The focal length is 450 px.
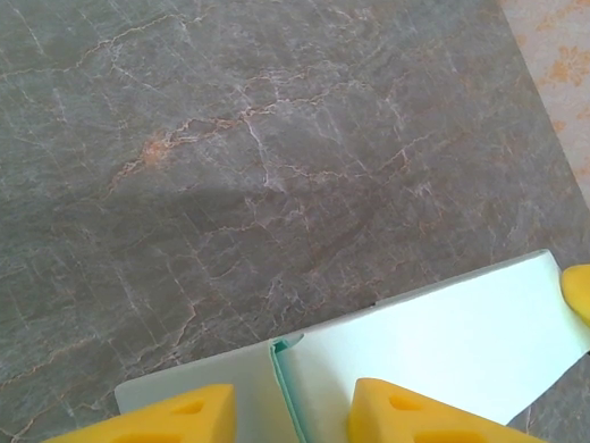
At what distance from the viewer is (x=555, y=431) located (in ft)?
1.104

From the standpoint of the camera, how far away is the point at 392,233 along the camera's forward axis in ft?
0.966

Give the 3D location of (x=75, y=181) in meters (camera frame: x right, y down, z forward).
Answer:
(-0.088, -0.016, 0.178)

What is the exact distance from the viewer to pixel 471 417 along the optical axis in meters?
0.073

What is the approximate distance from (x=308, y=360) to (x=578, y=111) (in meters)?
0.670

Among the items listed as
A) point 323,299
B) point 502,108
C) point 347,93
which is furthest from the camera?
point 502,108

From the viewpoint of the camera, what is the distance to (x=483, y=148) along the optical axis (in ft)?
1.412

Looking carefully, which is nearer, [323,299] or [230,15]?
[323,299]

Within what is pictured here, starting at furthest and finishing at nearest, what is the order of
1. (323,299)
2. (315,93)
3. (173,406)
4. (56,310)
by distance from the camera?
(315,93) > (323,299) > (56,310) > (173,406)

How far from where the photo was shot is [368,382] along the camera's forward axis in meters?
0.088

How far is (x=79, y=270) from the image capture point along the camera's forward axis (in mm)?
167

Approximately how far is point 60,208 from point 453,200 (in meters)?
0.289

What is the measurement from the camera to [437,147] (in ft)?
1.227

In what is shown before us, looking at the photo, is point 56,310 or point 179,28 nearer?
point 56,310

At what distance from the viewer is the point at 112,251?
6.97 inches

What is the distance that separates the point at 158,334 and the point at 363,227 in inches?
5.80

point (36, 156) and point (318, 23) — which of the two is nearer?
point (36, 156)

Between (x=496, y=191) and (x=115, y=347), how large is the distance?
365mm

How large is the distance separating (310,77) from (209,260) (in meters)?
0.155

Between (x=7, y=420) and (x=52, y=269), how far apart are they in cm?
5.2

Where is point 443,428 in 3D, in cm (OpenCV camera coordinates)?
(2.3, 3.3, 6.9)

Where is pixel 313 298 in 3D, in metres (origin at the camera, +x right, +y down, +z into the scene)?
(0.010, 0.040, 0.234)

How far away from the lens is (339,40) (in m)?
0.337
